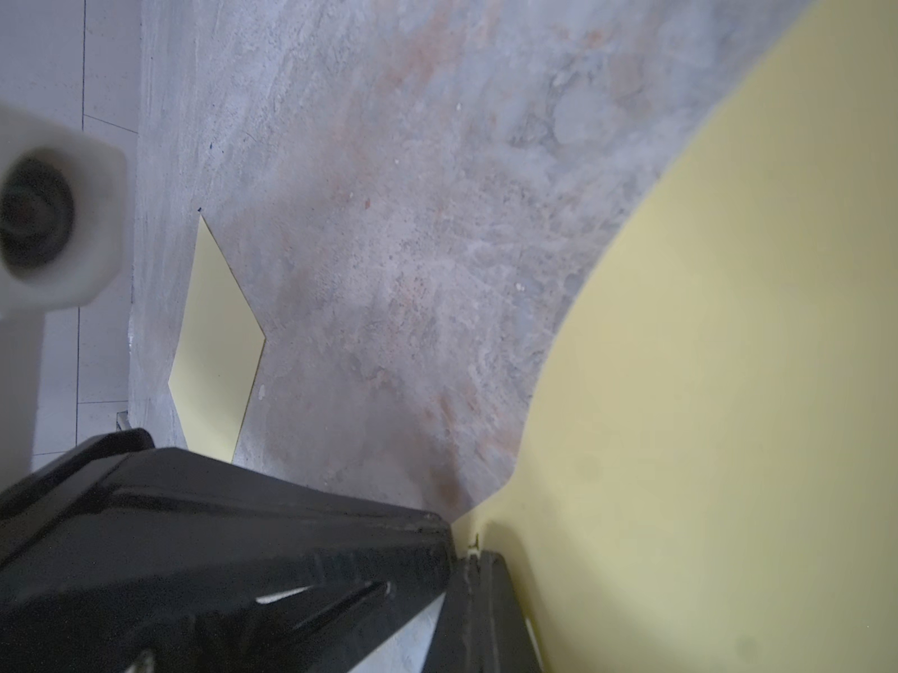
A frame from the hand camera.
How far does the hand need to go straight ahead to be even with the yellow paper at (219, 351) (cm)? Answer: 15.8 cm.
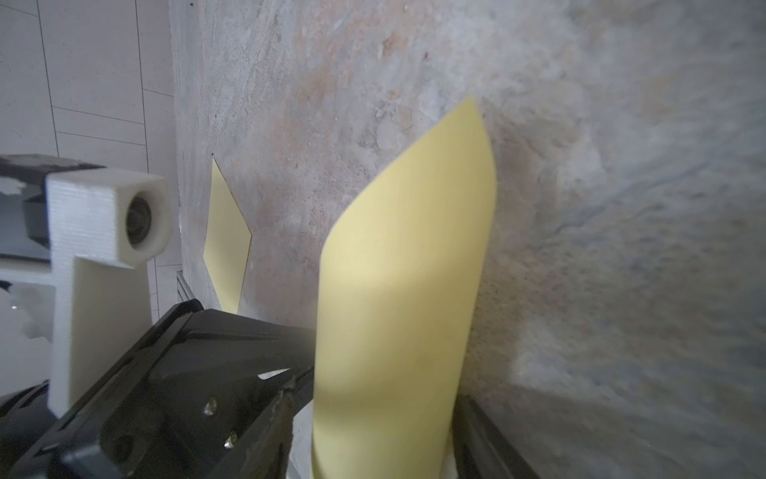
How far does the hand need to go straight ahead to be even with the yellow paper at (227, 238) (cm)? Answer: 21.9 cm.
